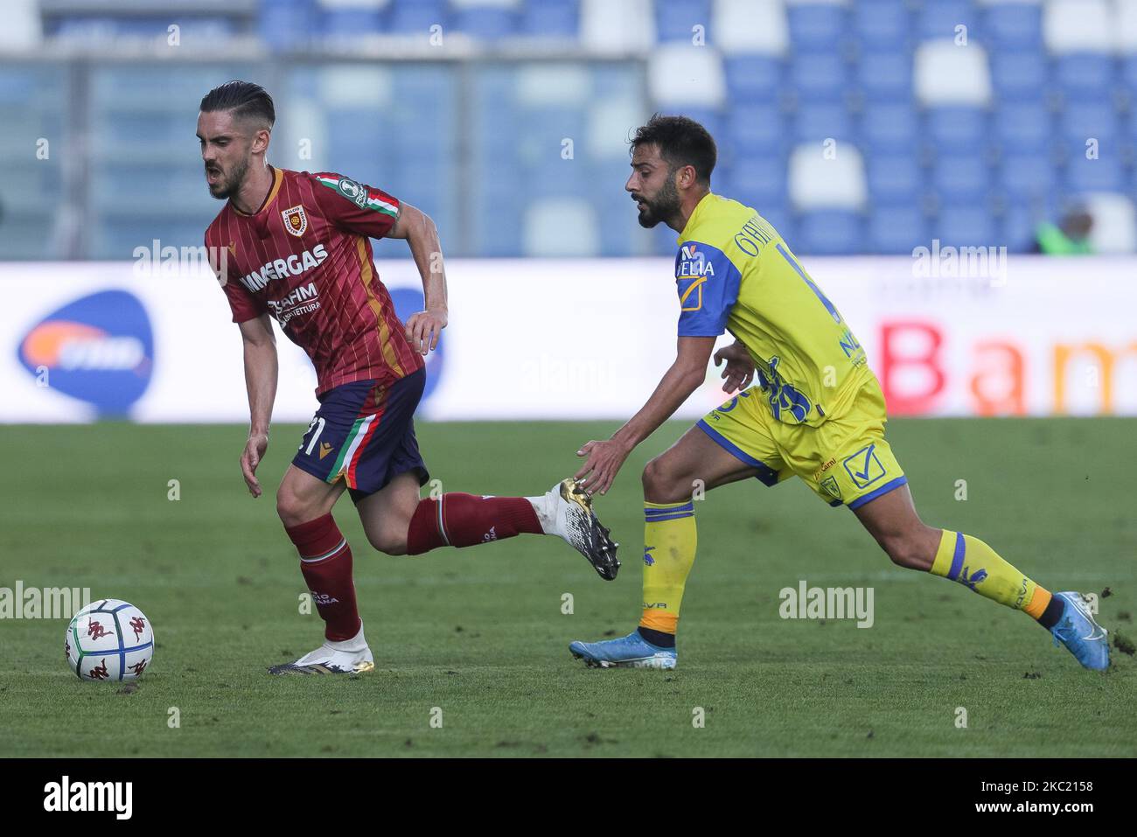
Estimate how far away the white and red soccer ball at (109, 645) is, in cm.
563.7
